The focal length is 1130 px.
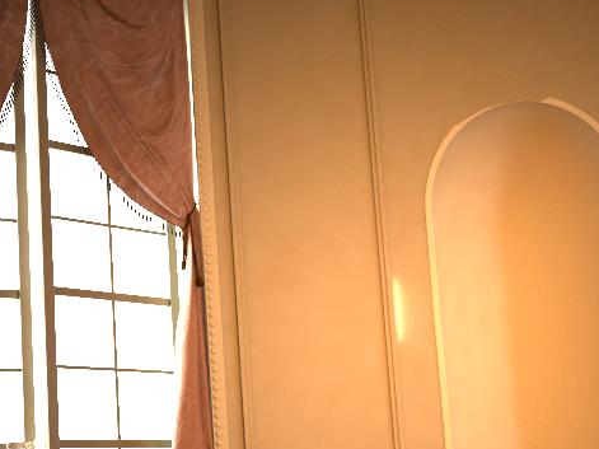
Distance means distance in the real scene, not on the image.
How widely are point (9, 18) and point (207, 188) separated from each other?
1.03 meters

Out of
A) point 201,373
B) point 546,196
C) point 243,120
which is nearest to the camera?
point 201,373

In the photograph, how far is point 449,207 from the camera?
17.8 ft

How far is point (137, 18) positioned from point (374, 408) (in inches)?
77.3

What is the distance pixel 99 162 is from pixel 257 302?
34.4 inches

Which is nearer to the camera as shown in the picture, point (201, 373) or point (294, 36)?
point (201, 373)

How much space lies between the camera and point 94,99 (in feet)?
15.9

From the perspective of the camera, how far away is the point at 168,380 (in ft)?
16.1

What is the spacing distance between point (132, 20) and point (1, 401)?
67.1 inches

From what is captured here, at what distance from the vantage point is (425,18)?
5.40 meters

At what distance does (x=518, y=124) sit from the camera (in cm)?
543

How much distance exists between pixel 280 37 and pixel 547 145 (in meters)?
1.37

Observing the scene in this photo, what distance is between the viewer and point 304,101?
5.21 m

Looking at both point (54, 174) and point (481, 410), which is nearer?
point (54, 174)

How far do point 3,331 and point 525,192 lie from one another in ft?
8.40

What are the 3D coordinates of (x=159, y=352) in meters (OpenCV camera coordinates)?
(-0.60, 0.56, 4.92)

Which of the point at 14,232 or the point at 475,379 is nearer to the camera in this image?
the point at 14,232

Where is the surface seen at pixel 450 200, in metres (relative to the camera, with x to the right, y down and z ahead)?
(0.73, -0.12, 5.44)

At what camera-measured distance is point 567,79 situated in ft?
17.3

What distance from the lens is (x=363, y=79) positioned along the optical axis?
5.29 metres

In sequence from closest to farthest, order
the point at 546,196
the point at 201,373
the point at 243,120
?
1. the point at 201,373
2. the point at 243,120
3. the point at 546,196

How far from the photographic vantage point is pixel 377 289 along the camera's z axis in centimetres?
502

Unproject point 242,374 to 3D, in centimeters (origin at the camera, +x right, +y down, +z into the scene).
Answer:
(-24, 63, 476)
